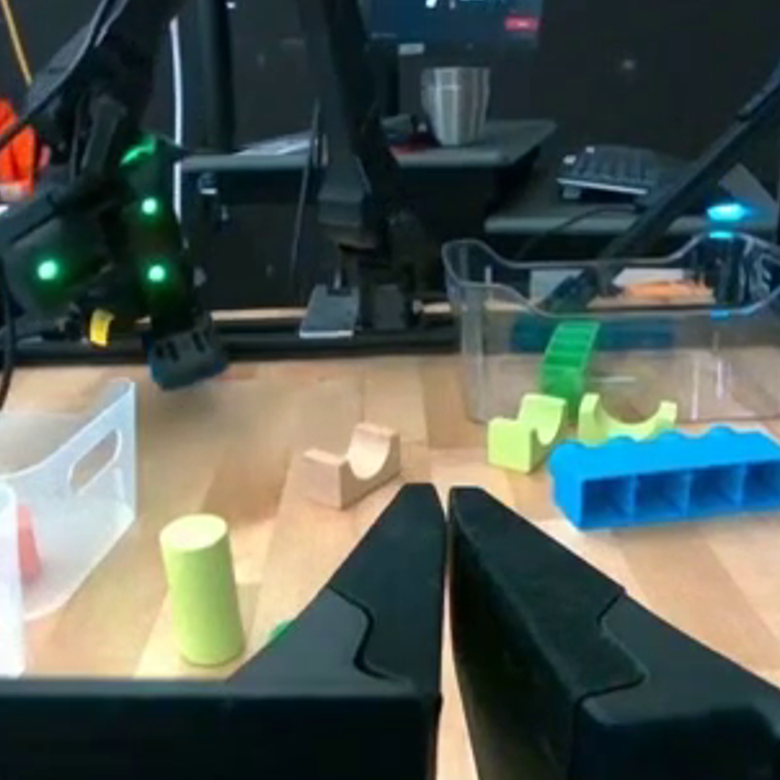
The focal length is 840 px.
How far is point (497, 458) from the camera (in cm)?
55.0
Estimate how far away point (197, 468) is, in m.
0.56
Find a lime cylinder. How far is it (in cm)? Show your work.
Location: (197, 556)
Opposite edges: (171, 595), (235, 585)
Size in the image = sqrt((235 - 171)**2 + (595 - 585)**2) = 65 px
True size ~ 2.8 cm
Depth = focal length * true size / size in the image = 840 * 2.8 / 65 = 36.2 cm
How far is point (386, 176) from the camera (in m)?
0.72
